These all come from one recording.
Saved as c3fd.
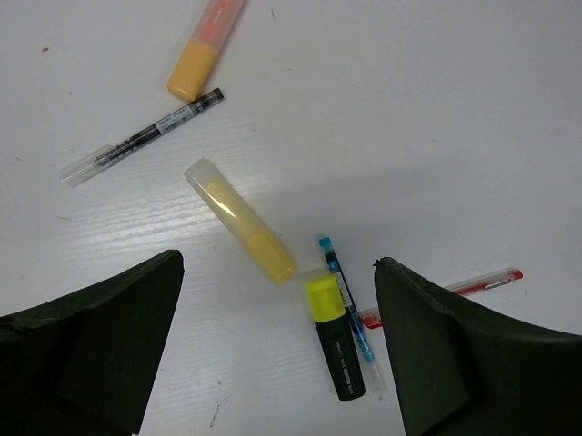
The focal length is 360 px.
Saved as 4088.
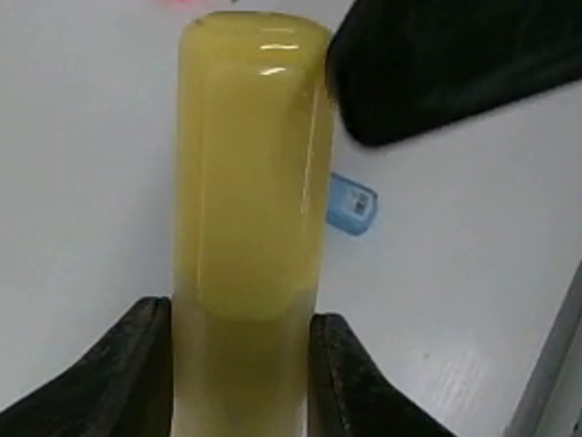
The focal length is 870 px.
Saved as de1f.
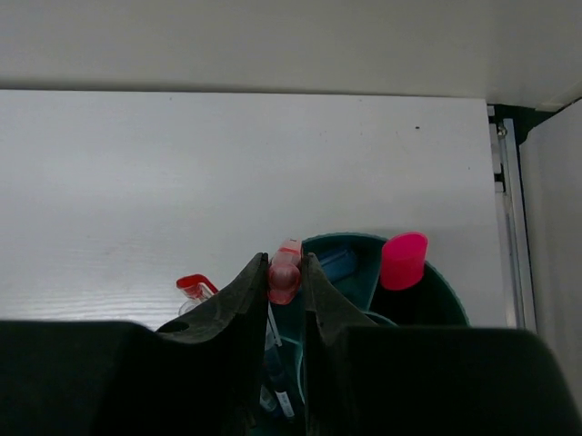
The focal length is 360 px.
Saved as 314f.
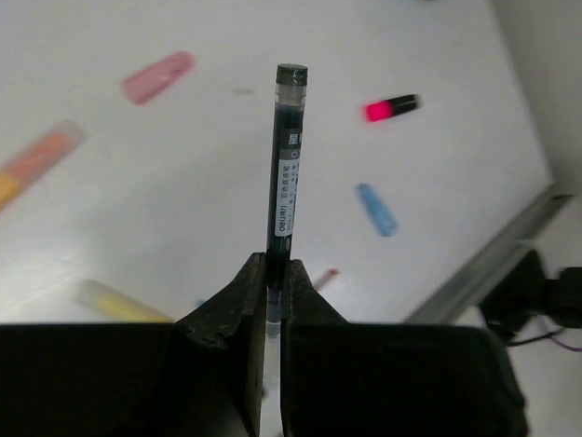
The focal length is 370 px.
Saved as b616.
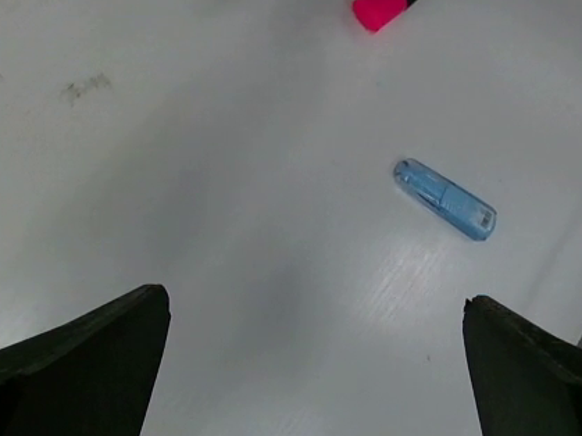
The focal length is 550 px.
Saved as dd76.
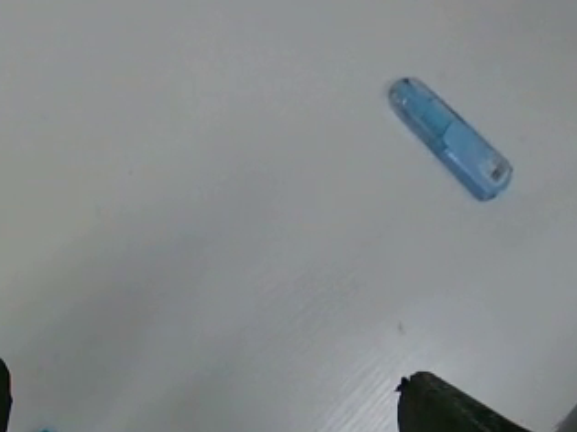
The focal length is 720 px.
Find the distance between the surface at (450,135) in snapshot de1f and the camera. It's 32.7 centimetres away.
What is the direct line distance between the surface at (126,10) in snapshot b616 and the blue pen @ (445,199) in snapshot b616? Roughly 23.4 centimetres in a straight line.
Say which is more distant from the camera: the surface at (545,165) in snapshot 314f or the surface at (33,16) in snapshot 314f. The surface at (545,165) in snapshot 314f, by depth.
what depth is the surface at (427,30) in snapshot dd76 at 43.8 centimetres from the camera.
